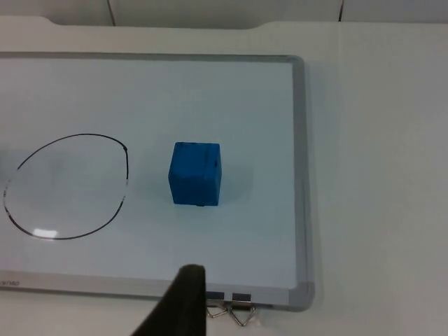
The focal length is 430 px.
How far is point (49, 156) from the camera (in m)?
0.530
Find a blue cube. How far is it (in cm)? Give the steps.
Pixel: (194, 168)
Edge pixels: (193, 204), (196, 143)
Span in the image = √((196 − 193)² + (204 − 143)²) = 61 px
Physical span ≈ 6.7 cm
Depth = focal length × physical span / span in the image = 430 × 6.7 / 61 = 47.2 cm
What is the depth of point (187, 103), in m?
0.583
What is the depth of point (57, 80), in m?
0.631
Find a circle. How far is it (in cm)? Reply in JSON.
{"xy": [64, 194], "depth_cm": 49.0}
